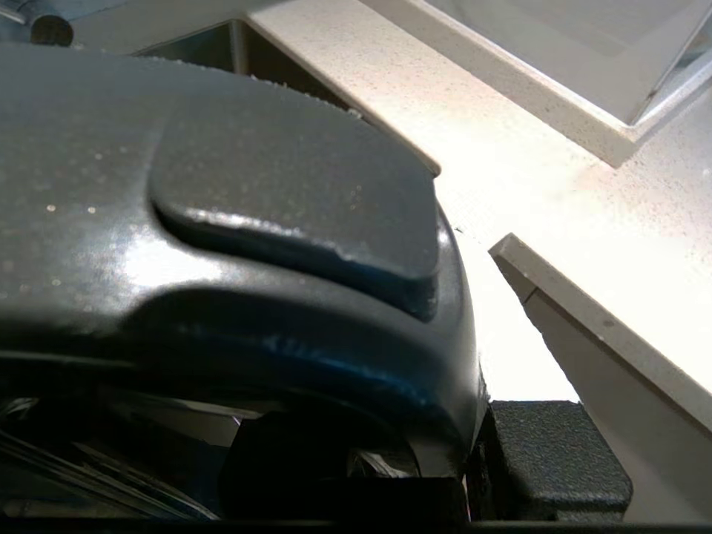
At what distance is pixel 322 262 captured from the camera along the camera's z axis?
61 millimetres

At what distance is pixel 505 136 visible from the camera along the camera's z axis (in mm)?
595

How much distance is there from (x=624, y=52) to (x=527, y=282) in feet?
0.860

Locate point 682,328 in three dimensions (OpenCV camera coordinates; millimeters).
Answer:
(311, 59, 455)

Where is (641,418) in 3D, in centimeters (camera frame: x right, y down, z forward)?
(30.2, 16.0, 50.4)

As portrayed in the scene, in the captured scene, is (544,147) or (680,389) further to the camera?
(544,147)

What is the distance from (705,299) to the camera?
47.8cm

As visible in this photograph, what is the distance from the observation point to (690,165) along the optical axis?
1.947 ft

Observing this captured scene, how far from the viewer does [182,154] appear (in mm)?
62

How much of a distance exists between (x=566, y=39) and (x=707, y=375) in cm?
38.0

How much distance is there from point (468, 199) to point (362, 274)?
0.487 metres

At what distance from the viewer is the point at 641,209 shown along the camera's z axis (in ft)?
1.776

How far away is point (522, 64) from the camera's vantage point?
59.5cm

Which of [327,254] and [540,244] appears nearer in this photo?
[327,254]

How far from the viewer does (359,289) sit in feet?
0.207

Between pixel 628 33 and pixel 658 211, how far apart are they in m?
0.194

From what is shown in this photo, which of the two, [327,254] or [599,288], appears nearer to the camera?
[327,254]
